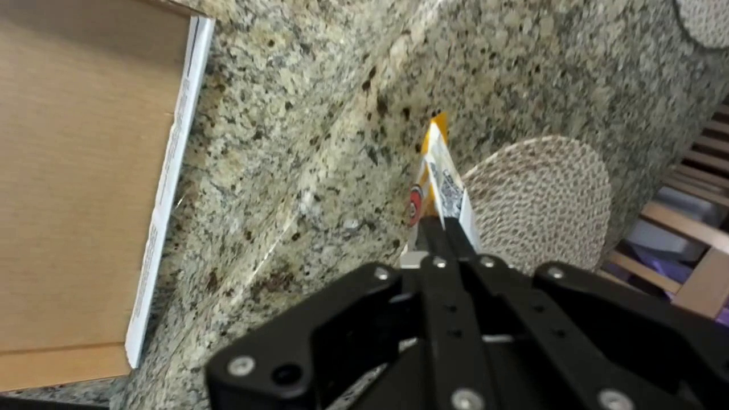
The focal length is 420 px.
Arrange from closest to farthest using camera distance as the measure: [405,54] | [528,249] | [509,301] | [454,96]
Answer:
[509,301]
[405,54]
[454,96]
[528,249]

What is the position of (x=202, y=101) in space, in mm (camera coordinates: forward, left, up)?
(361, 142, 90)

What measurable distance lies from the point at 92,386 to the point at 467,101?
453mm

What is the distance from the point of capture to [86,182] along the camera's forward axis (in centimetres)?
33.8

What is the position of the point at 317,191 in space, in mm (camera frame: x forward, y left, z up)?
(317, 38, 11)

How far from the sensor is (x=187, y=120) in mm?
321

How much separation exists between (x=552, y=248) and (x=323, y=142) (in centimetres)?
34.4

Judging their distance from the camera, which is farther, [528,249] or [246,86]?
[528,249]

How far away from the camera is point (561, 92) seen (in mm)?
416

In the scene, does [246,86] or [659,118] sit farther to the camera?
[659,118]

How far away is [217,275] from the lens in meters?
0.367

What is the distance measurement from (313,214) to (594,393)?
266 millimetres

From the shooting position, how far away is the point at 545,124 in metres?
0.424

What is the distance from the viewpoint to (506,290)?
10.8cm

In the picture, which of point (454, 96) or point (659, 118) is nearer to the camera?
point (454, 96)

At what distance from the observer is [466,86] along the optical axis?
0.350 metres

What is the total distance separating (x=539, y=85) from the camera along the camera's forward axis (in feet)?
1.296

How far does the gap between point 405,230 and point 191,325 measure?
7.95 inches

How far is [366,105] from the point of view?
313 mm

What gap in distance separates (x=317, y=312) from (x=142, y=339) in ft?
1.230

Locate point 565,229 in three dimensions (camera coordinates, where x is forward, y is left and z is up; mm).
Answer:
(516, -244, -29)

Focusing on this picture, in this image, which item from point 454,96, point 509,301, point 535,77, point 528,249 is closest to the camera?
point 509,301

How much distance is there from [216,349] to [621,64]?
19.17 inches
